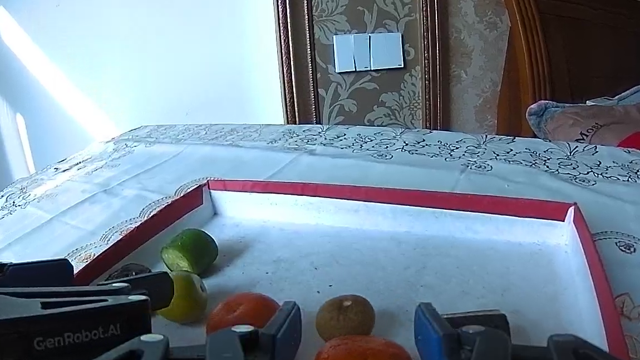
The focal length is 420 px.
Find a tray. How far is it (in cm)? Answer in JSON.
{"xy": [306, 245], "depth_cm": 31.8}
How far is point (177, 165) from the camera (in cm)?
52.9
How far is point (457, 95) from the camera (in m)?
1.142
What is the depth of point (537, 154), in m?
0.494
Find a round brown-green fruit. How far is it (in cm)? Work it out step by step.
Position in the image: (343, 315)
Edge pixels: (316, 320), (374, 312)
Size in the image = √((374 - 316)² + (320 - 312)²) = 59 px
True size ≈ 3.1 cm
Distance from the camera = focal length × true size / size in the image = 420 × 3.1 / 59 = 22.1 cm
